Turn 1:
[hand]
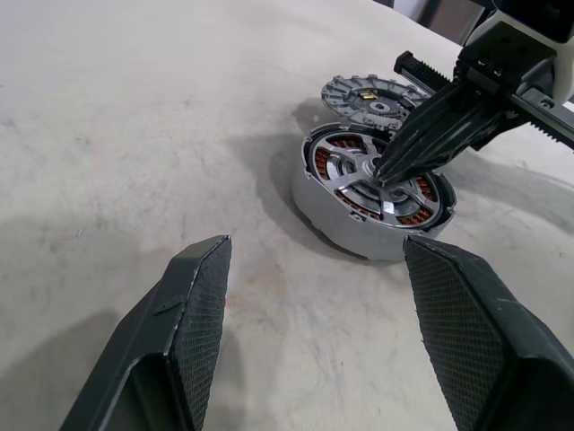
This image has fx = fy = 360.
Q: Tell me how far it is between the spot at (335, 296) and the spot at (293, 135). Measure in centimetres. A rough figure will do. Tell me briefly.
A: 13 cm
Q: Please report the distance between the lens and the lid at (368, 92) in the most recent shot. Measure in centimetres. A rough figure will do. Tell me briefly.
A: About 25 cm from the camera.
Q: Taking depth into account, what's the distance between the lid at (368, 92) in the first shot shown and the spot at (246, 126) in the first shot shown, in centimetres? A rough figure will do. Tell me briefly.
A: roughly 9 cm
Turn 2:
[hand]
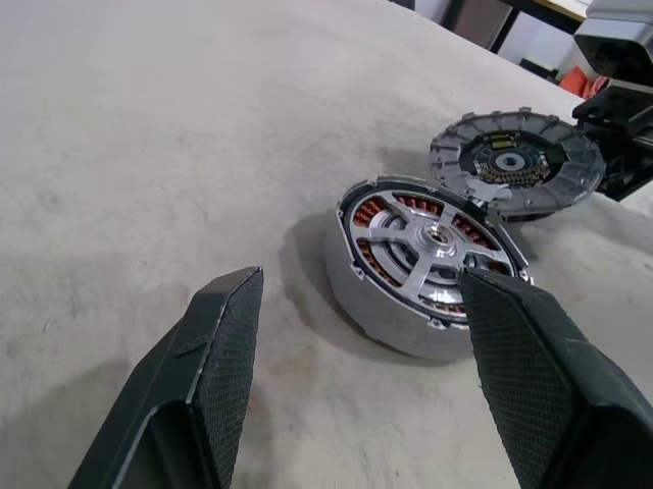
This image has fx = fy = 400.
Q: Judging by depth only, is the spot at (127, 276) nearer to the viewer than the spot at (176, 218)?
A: Yes.
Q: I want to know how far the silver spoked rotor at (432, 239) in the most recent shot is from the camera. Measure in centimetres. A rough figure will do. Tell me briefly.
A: Somewhere near 16 cm.
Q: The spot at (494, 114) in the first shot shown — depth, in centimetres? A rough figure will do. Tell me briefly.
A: Depth: 18 cm.
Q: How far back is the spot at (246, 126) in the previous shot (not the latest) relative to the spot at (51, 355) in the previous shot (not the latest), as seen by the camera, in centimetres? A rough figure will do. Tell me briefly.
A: That's about 12 cm.
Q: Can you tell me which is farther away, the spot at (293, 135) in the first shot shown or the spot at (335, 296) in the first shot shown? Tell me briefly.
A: The spot at (293, 135) in the first shot shown, I'd say.
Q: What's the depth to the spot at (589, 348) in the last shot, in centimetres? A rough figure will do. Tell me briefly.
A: 6 cm or so.
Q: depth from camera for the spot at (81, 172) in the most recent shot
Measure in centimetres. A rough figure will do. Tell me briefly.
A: About 18 cm from the camera.
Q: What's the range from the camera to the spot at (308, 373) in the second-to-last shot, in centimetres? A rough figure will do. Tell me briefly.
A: I'd say 13 cm.
